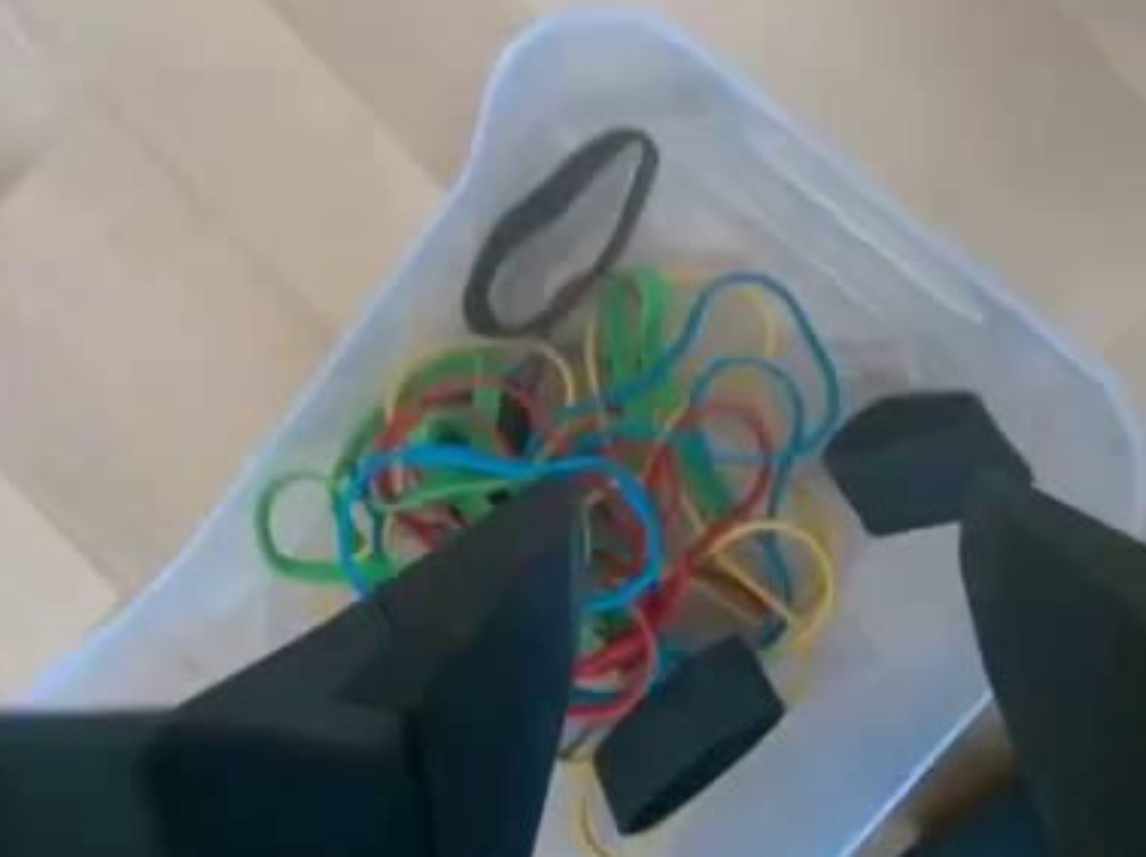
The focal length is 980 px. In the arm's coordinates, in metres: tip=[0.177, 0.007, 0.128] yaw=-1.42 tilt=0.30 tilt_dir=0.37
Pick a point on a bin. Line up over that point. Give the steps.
Bin: pixel (603, 59)
Where the gripper would land: (740, 397)
Offset right in the picture ~ -0.034 m
Offset up in the picture ~ 0.083 m
Picture right, in the arm's axes = (cos(yaw), sin(yaw)) = (cos(-1.42), sin(-1.42)) = (0.150, -0.989)
Picture up, in the arm's axes = (-sin(yaw), cos(yaw)) = (0.989, 0.150)
Move = offset right * picture right + offset up * picture up = -0.034 * (0.150, -0.989) + 0.083 * (0.989, 0.150) = (0.077, 0.046) m
New position = tip + move = (0.177, 0.007) + (0.077, 0.046) = (0.254, 0.053) m
Distance to move = sqrt(0.077**2 + 0.046**2) = 0.090 m
Lined up already (within 0.02 m)? 0.090 >= 0.02, so no
